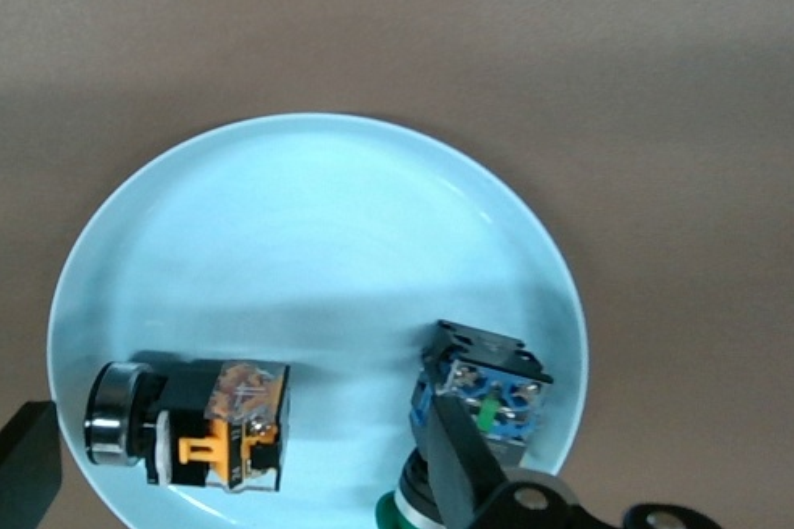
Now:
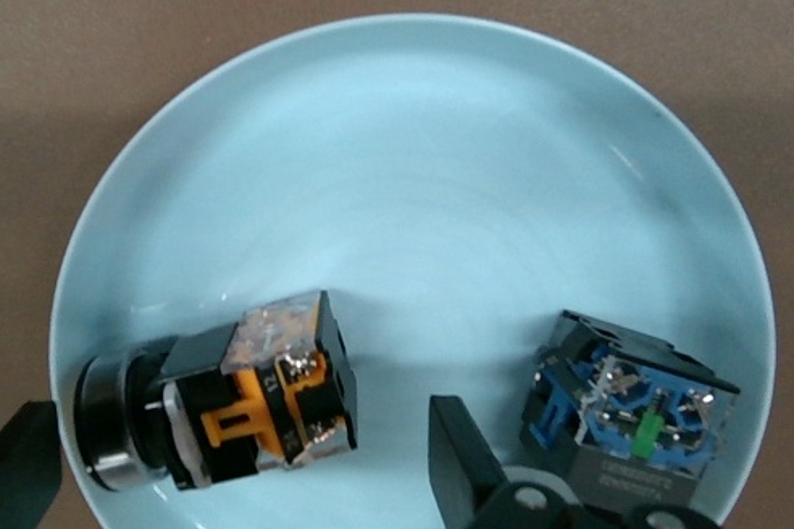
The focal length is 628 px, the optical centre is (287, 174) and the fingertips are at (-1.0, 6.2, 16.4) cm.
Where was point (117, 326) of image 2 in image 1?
[102, 325]
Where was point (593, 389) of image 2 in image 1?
[445, 383]
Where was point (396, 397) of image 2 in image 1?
[316, 389]
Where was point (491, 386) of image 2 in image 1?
[386, 377]
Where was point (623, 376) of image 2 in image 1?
[468, 373]
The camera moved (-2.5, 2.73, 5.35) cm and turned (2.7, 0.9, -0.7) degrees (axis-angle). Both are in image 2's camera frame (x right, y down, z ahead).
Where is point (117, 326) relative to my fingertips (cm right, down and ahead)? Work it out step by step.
Same point in image 1: (102, 325)
Lens distortion: small
With the camera's turn undone = (102, 325) rotated by (-2.7, -0.9, 0.7) degrees = (87, 355)
Parallax in x = 87 - 117 = -30 px
Pixels from centre = 87 - 287 = -200 px
Depth = (focal length * move right - pixels from centre * move ahead) / parallax = (628 * (-2.5) - (-200) * 5.35) / (-30) = (-1570 - (-1070)) / (-30) = -500 / (-30) = 16.7 cm
Right of the camera = (x - centre x) * depth / focal length = (117 - 287) * 16.7 / 628 = -4.5 cm
Down from the camera = (y - centre y) * depth / focal length = (326 - 174) * 16.7 / 628 = 4.0 cm
Offset = (right, down, depth) - fingertips = (-4.5, 4.0, 16.7) - (-1.0, 6.2, 16.4) = (-3.5, -2.2, 0.3) cm
Between the fingers? no
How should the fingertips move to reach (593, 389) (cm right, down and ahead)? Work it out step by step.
Same point in image 1: (445, 383)
Lens distortion: small
With the camera's turn undone = (445, 383) rotated by (-2.7, -0.9, 0.7) degrees = (434, 417)
Parallax in x = 434 - 593 = -159 px
Pixels from centre = 434 - 287 = 147 px
Depth = (focal length * move right - pixels from centre * move ahead) / parallax = (628 * (-2.5) - 147 * 5.35) / (-159) = (-1570 - 786.45) / (-159) = -2356.45 / (-159) = 14.8 cm
Right of the camera = (x - centre x) * depth / focal length = (593 - 287) * 14.8 / 628 = 7.2 cm
Down from the camera = (y - centre y) * depth / focal length = (389 - 174) * 14.8 / 628 = 5.1 cm
Offset = (right, down, depth) - fingertips = (7.2, 5.1, 14.8) - (-1.0, 6.2, 16.4) = (8.2, -1.1, -1.6) cm
Between the fingers? no
